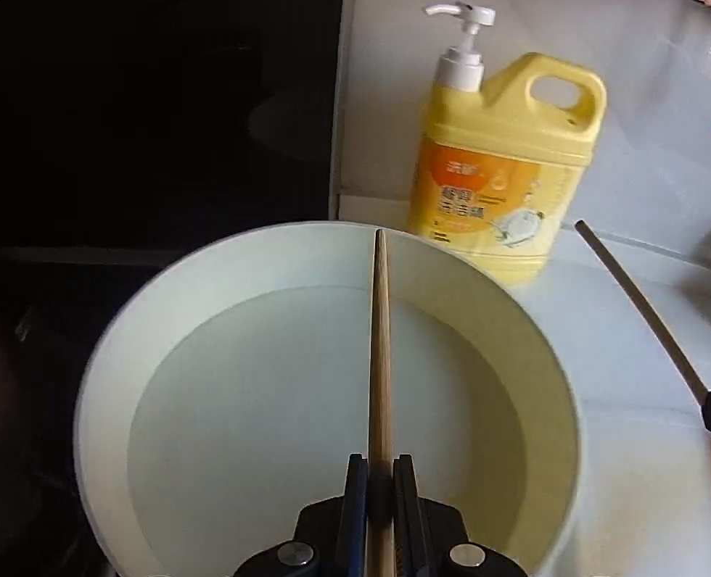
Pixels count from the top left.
Estimate depth: the point at (658, 22). about 280 mm
Give the depth of the point at (690, 204) relative to the camera. about 398 mm
Estimate how far from the lens the point at (646, 486) is. about 254 mm
Need depth of the point at (545, 98) from the camera. about 335 mm
How much distance separates the camera from the point at (199, 535)? about 210 mm
